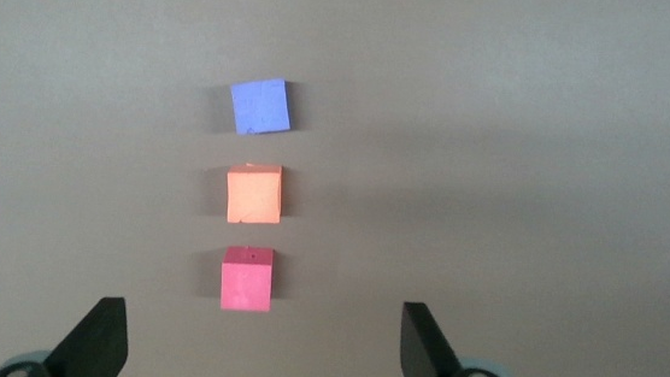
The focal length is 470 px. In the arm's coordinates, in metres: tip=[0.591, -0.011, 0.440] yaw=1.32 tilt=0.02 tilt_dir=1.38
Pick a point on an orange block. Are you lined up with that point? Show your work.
Orange block: at (254, 183)
Where the gripper would land: (278, 177)
Gap right in the image ≈ -0.028 m
Gap up in the image ≈ -0.007 m
Image right, in the arm's axes = (cos(yaw), sin(yaw)) = (cos(1.32), sin(1.32)) = (0.248, 0.969)
Image up, in the arm's axes = (-sin(yaw), cos(yaw)) = (-0.969, 0.248)
Move = gap right * image right + gap up * image up = -0.028 * (0.248, 0.969) + (-0.007) * (-0.969, 0.248) = (0.000, -0.029) m
Target = tip + move = (0.591, -0.011) + (0.000, -0.029) = (0.591, -0.040) m
Length of the move = sqrt(0.000^2 + (-0.029)^2) = 0.029 m
Lined up (within 0.02 m)? 0.029 >= 0.02, so no
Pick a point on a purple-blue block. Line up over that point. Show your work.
Purple-blue block: at (259, 99)
Where the gripper would land: (278, 177)
Gap right in the image ≈ -0.020 m
Gap up in the image ≈ 0.091 m
Image right, in the arm's axes = (cos(yaw), sin(yaw)) = (cos(1.32), sin(1.32)) = (0.248, 0.969)
Image up, in the arm's axes = (-sin(yaw), cos(yaw)) = (-0.969, 0.248)
Move = gap right * image right + gap up * image up = -0.020 * (0.248, 0.969) + 0.091 * (-0.969, 0.248) = (-0.093, 0.003) m
Target = tip + move = (0.591, -0.011) + (-0.093, 0.003) = (0.498, -0.008) m
Length of the move = sqrt((-0.093)^2 + 0.003^2) = 0.093 m
Lined up to begin with (within 0.02 m)? 0.093 >= 0.02, so no
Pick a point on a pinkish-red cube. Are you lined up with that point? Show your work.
Pinkish-red cube: at (246, 267)
Where the gripper would land: (278, 177)
Gap right in the image ≈ -0.042 m
Gap up in the image ≈ -0.111 m
Image right, in the arm's axes = (cos(yaw), sin(yaw)) = (cos(1.32), sin(1.32)) = (0.248, 0.969)
Image up, in the arm's axes = (-sin(yaw), cos(yaw)) = (-0.969, 0.248)
Move = gap right * image right + gap up * image up = -0.042 * (0.248, 0.969) + (-0.111) * (-0.969, 0.248) = (0.097, -0.068) m
Target = tip + move = (0.591, -0.011) + (0.097, -0.068) = (0.688, -0.079) m
Length of the move = sqrt(0.097^2 + (-0.068)^2) = 0.118 m
Lined up (within 0.02 m)? 0.118 >= 0.02, so no
